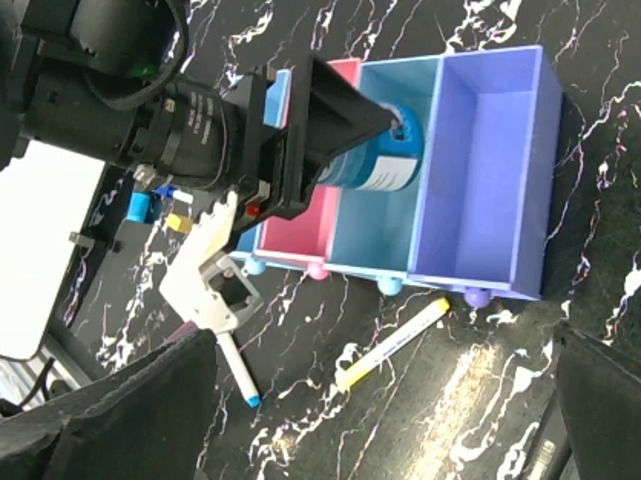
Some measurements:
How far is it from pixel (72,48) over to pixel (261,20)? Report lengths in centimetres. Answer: It's about 41.6 cm.
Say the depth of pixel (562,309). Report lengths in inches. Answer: Estimated at 16.5 in.
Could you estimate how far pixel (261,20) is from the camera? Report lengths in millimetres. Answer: Somewhere near 678 mm.
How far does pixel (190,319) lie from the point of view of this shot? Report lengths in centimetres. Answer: Close to 35.1 cm.
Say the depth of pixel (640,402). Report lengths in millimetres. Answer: Estimated at 93 mm.
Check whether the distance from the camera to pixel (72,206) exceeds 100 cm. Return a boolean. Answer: False
